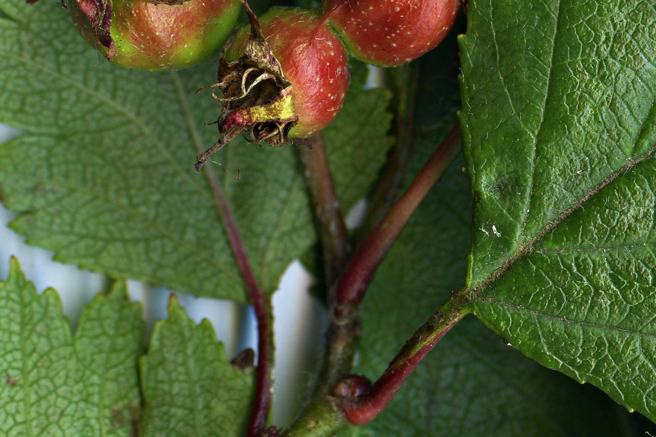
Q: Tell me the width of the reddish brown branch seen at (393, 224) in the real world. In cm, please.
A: about 0.1 centimeters
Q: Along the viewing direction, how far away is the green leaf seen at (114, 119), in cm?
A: about 5.5 centimeters
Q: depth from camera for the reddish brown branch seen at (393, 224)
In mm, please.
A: about 53 millimeters
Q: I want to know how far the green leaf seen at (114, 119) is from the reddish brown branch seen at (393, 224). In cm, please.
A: about 1.6 centimeters
